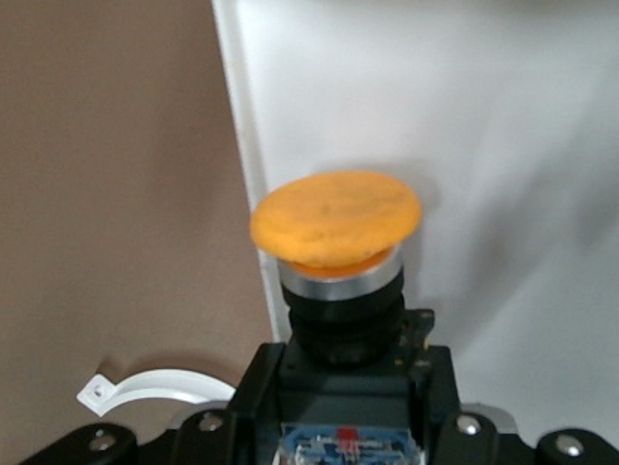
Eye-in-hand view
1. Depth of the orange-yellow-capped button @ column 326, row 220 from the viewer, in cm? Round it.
11 cm
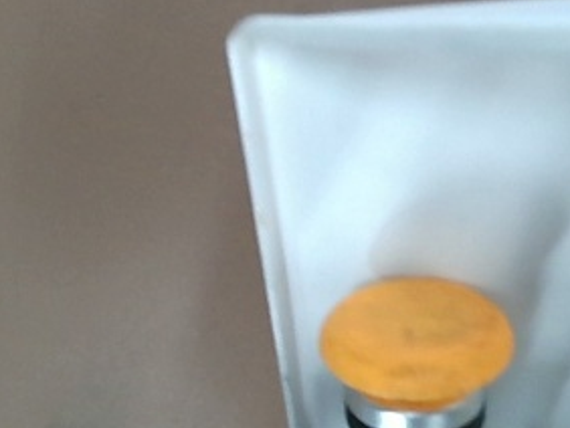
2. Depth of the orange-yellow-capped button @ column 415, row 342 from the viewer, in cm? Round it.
15 cm
